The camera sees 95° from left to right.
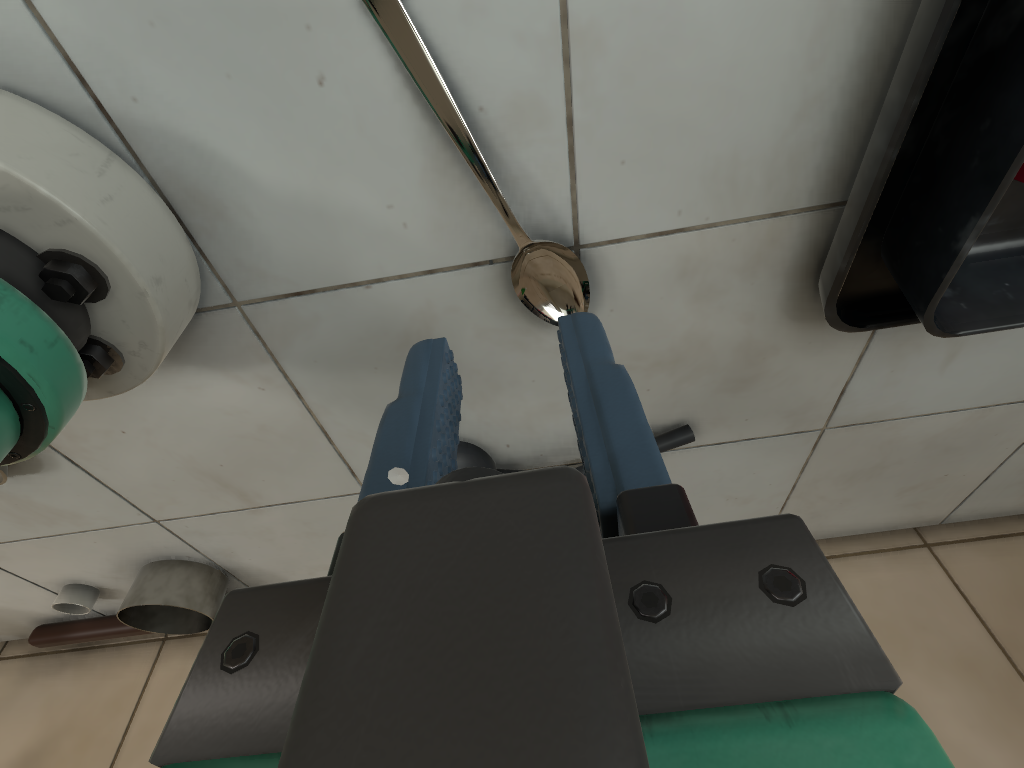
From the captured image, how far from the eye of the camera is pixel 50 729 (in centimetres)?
52.5

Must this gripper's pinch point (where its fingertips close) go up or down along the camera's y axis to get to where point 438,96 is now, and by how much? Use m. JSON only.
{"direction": "up", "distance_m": 0.112}

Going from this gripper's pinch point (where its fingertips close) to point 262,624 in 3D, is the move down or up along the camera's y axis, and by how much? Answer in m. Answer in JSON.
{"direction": "down", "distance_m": 0.039}

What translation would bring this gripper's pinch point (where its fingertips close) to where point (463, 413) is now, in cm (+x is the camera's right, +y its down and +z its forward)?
(-3.5, 3.0, 22.2)

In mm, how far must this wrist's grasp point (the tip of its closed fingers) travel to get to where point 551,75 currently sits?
144

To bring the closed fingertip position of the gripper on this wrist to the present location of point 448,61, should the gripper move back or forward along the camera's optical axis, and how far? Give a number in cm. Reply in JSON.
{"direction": "forward", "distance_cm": 6.7}

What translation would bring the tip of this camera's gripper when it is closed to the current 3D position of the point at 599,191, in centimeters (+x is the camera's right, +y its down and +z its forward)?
(4.5, -8.9, 11.0)

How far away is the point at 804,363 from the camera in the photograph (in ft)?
1.099

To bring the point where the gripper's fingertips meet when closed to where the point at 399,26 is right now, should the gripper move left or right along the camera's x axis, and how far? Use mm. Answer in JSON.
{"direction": "left", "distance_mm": 43}

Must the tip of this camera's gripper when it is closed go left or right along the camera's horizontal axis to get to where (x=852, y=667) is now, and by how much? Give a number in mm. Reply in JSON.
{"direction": "right", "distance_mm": 34}

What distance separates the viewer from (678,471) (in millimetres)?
424

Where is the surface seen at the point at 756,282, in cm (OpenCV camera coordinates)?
(14.7, -6.1, 28.3)

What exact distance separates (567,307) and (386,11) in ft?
0.525

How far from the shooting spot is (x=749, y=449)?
0.406 metres

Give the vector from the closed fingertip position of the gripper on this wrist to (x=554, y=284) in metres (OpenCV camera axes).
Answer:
(0.026, -0.049, 0.143)

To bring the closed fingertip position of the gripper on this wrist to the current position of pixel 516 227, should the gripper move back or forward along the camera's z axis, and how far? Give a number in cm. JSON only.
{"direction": "forward", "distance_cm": 10.2}

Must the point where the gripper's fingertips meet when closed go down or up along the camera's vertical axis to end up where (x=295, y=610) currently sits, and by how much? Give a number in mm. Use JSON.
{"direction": "down", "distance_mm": 37}

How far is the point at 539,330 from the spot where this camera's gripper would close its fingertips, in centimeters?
17.4

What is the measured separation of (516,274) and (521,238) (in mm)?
26

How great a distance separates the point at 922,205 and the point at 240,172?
0.324 metres
